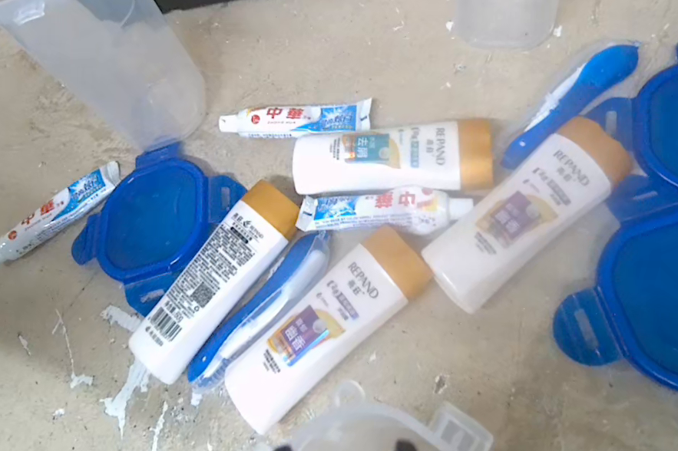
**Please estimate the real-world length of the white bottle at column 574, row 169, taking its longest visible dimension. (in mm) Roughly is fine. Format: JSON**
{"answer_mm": 120}

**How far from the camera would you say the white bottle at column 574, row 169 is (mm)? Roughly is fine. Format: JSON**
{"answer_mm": 275}

